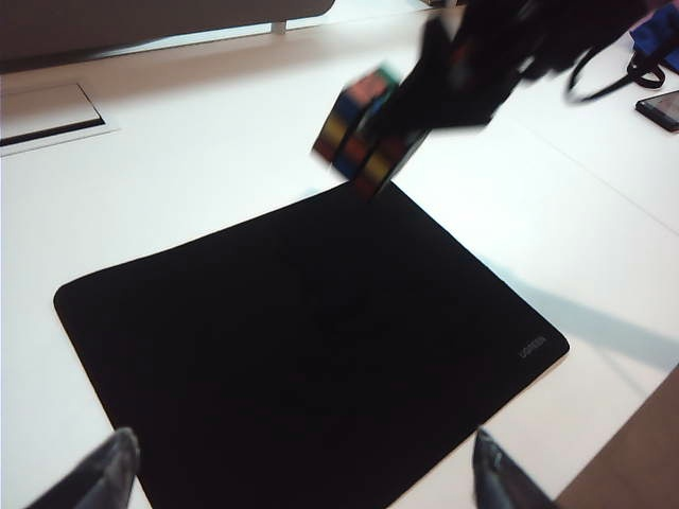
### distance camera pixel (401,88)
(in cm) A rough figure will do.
28cm

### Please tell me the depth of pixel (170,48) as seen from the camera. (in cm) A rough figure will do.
68cm

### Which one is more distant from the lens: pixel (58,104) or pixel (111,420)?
pixel (58,104)

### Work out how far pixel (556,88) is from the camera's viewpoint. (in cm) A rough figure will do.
82cm

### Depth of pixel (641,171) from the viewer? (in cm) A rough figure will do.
69cm

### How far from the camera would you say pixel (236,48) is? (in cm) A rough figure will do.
71cm

